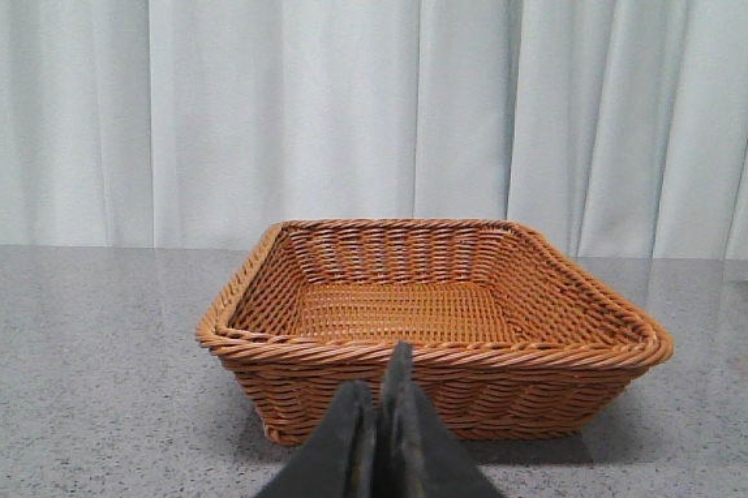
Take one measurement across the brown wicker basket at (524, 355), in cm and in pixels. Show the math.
True span ≈ 24.0 cm
Edge pixels: (197, 335), (657, 323)
Span in pixels = √((657 - 197)² + (335 - 323)²) = 460 px
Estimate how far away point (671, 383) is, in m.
0.434
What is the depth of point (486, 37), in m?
0.734
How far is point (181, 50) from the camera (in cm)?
72.8
